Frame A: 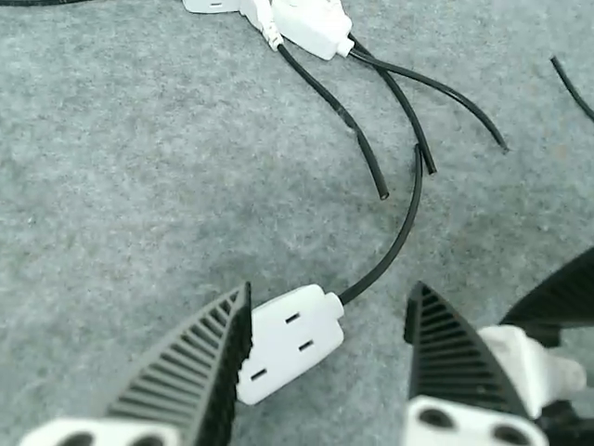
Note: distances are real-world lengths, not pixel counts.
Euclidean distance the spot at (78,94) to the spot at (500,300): 243 millimetres
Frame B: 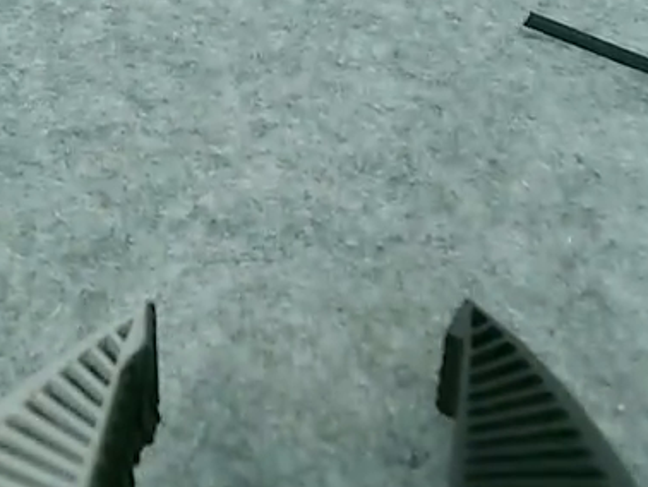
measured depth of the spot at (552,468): 90 millimetres
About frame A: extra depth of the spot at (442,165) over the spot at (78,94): 49 millimetres
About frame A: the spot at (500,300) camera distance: 236 millimetres
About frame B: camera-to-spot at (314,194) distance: 174 millimetres
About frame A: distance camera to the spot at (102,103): 202 millimetres
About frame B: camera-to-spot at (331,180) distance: 178 millimetres
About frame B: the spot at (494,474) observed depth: 90 millimetres
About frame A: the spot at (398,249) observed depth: 222 millimetres
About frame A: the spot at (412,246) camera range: 228 millimetres
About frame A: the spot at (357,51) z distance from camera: 249 millimetres
